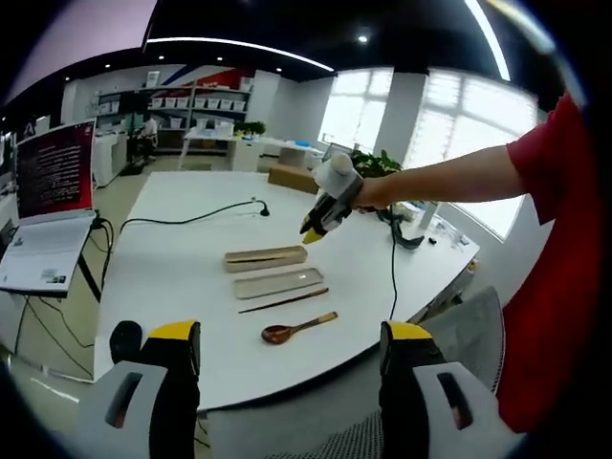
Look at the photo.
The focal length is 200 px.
Camera-to-point (461, 207) range, in metres?

2.04

Along the viewing direction, how far away is point (244, 67), in metres?

4.24

Point (277, 286) closer than 0.37m to the lens?

no

Estimate depth: point (318, 76). Report lengths in metres.

4.54

In this picture, how far from the camera is point (374, 300), in metres?

0.50

Is the distance from the camera to point (443, 142) greater than the distance to point (189, 95)?

no

